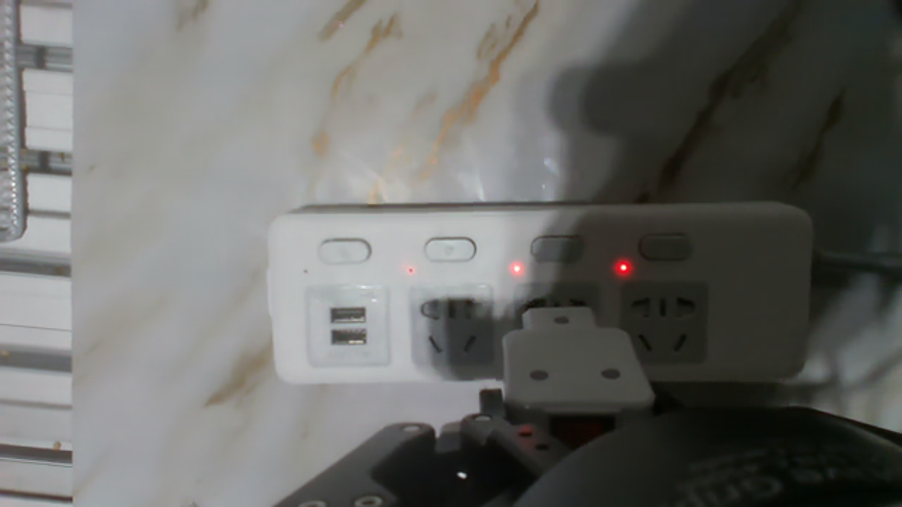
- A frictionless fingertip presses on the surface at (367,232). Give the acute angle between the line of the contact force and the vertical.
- about 15 degrees
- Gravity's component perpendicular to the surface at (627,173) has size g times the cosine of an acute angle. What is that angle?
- about 0 degrees
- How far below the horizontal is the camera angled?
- about 82 degrees
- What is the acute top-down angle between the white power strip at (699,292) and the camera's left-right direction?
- about 0 degrees
